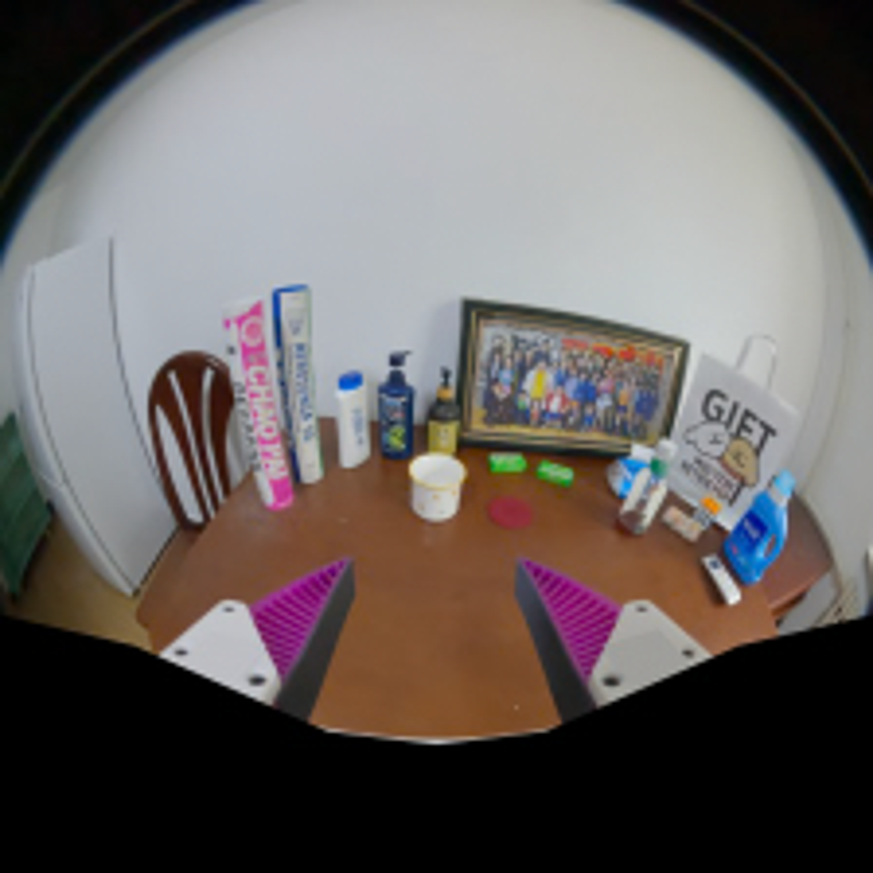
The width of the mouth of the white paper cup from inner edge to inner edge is 8.6 centimetres.
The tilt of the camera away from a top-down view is 58°.
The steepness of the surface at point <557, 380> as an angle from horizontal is 77°.
